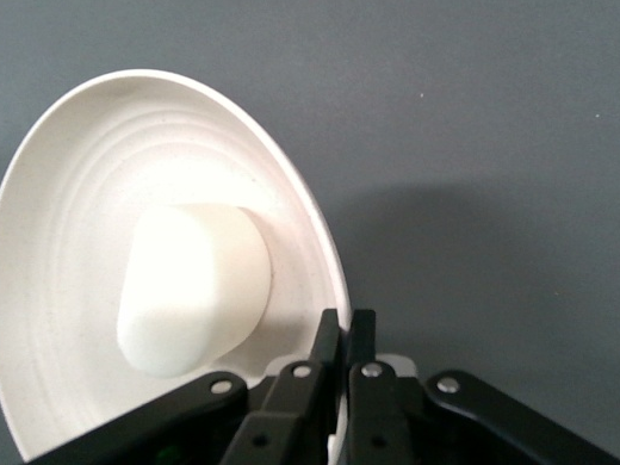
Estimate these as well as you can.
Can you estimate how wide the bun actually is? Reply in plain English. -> The bun has a width of 1.9 inches.
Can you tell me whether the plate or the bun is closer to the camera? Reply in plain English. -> Out of the plate and the bun, closest to the camera is the bun.
